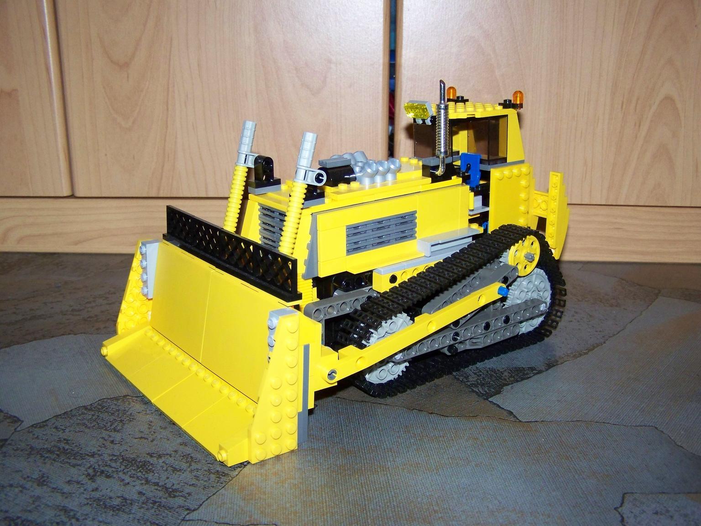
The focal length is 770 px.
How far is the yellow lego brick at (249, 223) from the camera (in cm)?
41.7
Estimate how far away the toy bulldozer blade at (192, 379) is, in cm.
38.5
